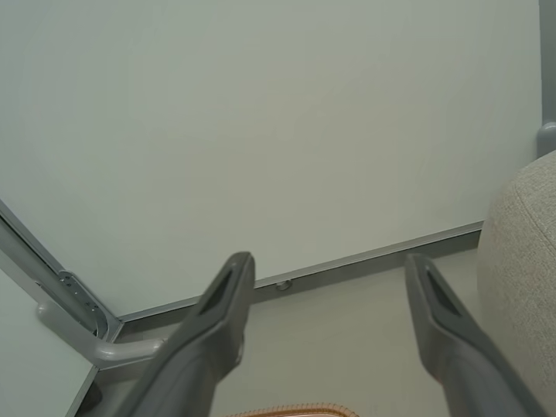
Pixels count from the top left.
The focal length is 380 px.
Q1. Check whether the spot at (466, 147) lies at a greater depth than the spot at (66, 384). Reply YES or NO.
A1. NO

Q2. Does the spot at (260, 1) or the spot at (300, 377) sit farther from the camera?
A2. the spot at (300, 377)

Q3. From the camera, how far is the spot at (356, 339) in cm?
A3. about 66.5 cm

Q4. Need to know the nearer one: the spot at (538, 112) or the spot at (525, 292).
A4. the spot at (525, 292)

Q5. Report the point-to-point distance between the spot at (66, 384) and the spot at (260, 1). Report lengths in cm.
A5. about 72.9 cm

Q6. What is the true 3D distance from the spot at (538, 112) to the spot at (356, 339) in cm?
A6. about 48.5 cm

